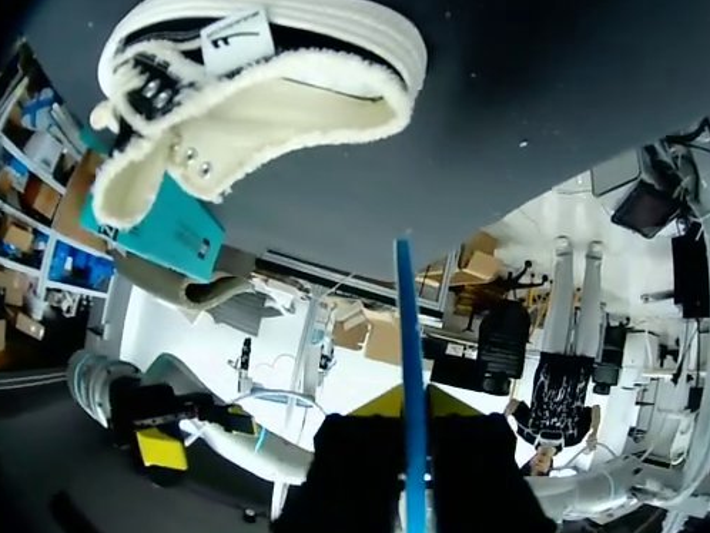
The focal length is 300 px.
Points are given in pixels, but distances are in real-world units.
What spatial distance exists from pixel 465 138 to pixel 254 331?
11.009 ft

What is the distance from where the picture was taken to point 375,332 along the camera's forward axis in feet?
6.101

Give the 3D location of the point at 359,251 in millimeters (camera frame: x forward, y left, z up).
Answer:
(589, -10, 29)

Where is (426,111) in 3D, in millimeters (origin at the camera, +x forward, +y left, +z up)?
(185, -46, 109)

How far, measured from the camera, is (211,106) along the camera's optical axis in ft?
0.366

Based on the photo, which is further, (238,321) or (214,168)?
(238,321)

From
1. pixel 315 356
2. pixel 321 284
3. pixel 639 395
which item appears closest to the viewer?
pixel 321 284

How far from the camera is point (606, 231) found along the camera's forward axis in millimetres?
1317

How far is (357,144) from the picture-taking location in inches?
9.89

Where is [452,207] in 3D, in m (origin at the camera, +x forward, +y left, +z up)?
(0.306, -0.104, 0.065)

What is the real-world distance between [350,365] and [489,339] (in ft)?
5.319

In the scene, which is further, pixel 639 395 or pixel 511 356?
pixel 639 395

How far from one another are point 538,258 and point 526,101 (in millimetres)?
2327

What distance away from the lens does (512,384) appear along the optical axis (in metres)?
2.168

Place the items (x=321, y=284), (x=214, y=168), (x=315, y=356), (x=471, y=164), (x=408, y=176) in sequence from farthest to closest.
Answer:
(x=315, y=356)
(x=321, y=284)
(x=408, y=176)
(x=471, y=164)
(x=214, y=168)

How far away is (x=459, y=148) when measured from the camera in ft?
0.691

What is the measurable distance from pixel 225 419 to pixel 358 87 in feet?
0.995

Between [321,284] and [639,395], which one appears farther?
[639,395]

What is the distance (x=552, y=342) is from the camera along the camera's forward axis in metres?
1.470

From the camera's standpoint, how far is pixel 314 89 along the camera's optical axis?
18.1cm

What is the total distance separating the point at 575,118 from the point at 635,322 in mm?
4310

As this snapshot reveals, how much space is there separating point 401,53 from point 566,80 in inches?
3.71

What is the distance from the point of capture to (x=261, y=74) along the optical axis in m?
0.110
